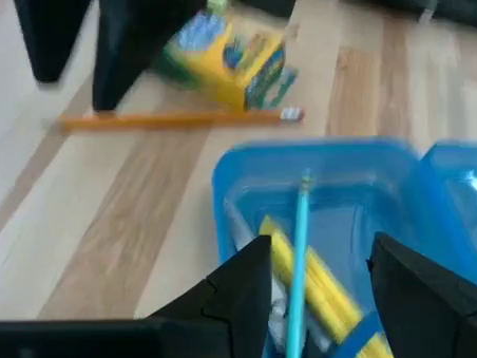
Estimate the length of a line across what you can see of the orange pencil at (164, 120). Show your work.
Actual span ≈ 19.1 cm
Opposite edges: (51, 125), (304, 115)
Span in pixels = sqrt((304 - 51)^2 + (125 - 115)^2) = 253 px
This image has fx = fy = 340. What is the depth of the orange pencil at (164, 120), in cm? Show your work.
Distance from the camera = focal length * actual span / span in pixels = 340 * 19.1 / 253 = 25.7 cm
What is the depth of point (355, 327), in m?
0.179
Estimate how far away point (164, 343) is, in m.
0.035
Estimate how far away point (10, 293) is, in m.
0.181
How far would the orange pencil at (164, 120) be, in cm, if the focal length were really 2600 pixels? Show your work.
Distance from the camera = focal length * actual span / span in pixels = 2600 * 19.1 / 253 = 196.3 cm
